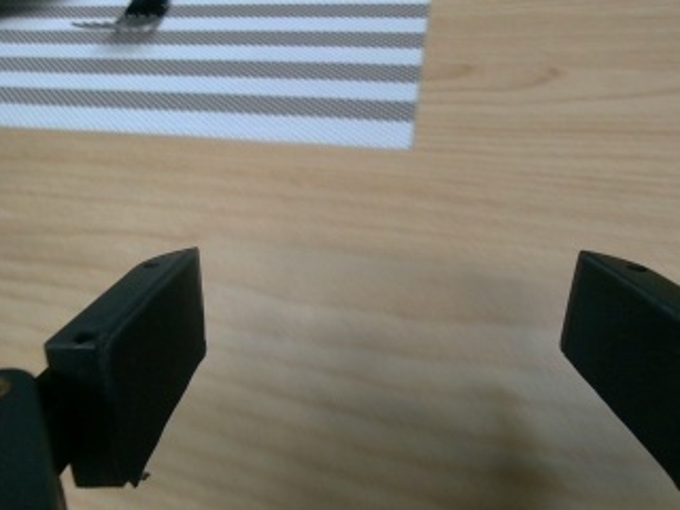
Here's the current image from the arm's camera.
The estimated depth of the striped placemat at (207, 81) from the camera is 20 cm.
A straight line from the striped placemat at (207, 81) to the spot at (132, 171) would be 6 cm long.
Of the spot at (440, 243) and the spot at (132, 171), the more remote from the camera is the spot at (132, 171).
The 3D distance between the spot at (47, 198) and the spot at (141, 151) comes to 4 cm.
